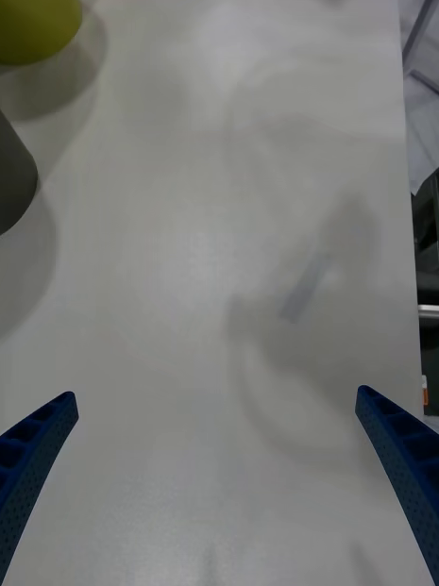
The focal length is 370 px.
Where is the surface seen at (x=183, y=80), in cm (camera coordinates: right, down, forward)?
(-4.6, -27.1, 47.2)

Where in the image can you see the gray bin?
[9, 186]

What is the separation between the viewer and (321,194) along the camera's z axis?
1.350 ft

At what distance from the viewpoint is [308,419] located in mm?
345

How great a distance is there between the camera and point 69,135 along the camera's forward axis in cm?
46.2

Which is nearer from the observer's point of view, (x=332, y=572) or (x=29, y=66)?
(x=332, y=572)

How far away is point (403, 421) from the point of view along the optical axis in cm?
11.8

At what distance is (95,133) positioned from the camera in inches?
18.06

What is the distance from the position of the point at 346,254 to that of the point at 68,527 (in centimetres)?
37.5

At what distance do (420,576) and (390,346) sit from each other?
191 millimetres

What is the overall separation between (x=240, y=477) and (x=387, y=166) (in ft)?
1.20

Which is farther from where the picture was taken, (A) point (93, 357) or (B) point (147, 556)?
(A) point (93, 357)

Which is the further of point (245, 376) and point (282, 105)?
point (282, 105)

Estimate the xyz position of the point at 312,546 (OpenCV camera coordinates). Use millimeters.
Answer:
(81, 219, 315)

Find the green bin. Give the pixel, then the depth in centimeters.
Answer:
(33,25), 46.1 centimeters

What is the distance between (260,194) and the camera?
16.38 inches

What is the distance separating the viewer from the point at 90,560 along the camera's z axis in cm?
32.4

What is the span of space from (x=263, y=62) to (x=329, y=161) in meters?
0.17

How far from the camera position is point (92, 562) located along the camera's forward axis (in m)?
0.32
